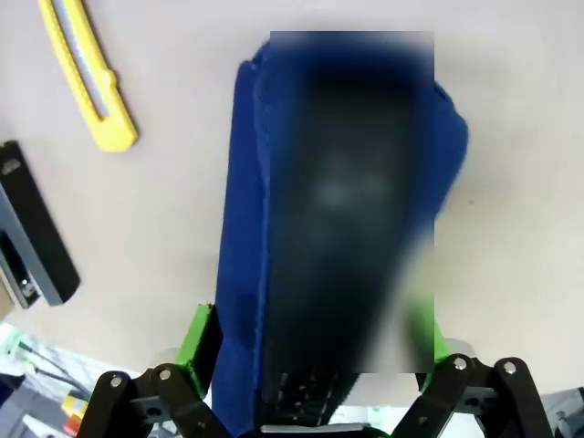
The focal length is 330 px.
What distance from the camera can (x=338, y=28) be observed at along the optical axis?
11.8cm

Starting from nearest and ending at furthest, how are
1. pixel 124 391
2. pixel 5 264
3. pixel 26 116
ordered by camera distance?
pixel 124 391 < pixel 26 116 < pixel 5 264

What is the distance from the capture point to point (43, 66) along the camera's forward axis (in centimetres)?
13.2

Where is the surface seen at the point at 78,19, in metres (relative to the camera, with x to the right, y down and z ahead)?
(-0.101, -0.097, 0.113)

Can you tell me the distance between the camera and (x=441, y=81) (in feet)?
0.40

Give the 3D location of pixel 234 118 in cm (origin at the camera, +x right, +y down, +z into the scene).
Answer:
(-2.4, -4.6, 13.6)

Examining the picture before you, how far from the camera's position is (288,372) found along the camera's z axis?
8.9 cm

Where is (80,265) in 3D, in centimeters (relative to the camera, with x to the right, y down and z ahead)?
(-14.5, 2.7, 19.6)

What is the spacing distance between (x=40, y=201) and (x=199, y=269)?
11.7cm

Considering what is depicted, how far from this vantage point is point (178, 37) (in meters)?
0.12

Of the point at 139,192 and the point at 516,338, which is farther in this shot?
the point at 516,338

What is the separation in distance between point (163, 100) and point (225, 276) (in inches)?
3.60

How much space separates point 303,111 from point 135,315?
7.67 inches

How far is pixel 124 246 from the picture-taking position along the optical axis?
18.3cm

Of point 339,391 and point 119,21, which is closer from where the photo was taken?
point 339,391

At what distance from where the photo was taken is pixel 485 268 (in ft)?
0.54

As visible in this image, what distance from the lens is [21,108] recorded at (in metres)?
0.14

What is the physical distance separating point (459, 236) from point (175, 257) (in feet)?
0.51

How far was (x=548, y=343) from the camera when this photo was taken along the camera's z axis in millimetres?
189

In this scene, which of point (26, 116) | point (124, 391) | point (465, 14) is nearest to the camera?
point (124, 391)

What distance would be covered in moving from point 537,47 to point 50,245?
0.29m

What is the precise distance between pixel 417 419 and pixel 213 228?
5.12 inches
